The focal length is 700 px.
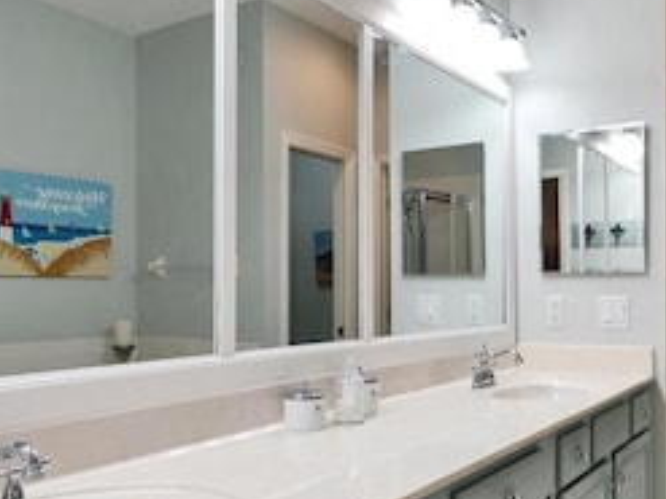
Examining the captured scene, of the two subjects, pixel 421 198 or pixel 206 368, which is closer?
pixel 206 368

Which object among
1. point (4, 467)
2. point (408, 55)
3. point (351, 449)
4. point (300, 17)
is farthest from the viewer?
point (408, 55)

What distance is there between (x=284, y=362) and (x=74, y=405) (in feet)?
1.78

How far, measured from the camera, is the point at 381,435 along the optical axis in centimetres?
144

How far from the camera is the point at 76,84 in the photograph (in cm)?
131

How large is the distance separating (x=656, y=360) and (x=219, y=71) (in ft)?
5.86

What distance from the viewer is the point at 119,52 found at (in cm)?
138

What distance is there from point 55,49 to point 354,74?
2.98 feet

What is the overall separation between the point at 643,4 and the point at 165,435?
2.21 m

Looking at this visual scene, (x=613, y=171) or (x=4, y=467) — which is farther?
(x=613, y=171)

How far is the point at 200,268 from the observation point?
1.47 metres

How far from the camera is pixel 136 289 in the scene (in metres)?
1.37

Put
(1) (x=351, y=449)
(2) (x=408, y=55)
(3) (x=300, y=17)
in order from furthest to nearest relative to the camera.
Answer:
(2) (x=408, y=55) > (3) (x=300, y=17) > (1) (x=351, y=449)

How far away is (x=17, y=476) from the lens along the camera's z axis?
3.24 feet

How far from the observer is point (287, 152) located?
175cm

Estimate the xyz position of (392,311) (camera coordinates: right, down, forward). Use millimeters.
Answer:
(187, 194, 2091)

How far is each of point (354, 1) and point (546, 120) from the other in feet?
3.55

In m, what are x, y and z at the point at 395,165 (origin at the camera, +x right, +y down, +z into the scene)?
(0.20, -0.25, 2.16)

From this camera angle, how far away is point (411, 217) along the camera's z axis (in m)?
2.23

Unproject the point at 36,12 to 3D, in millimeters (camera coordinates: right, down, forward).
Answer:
(-500, -400, 1264)

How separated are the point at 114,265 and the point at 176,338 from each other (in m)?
0.19

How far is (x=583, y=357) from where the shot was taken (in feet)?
8.23
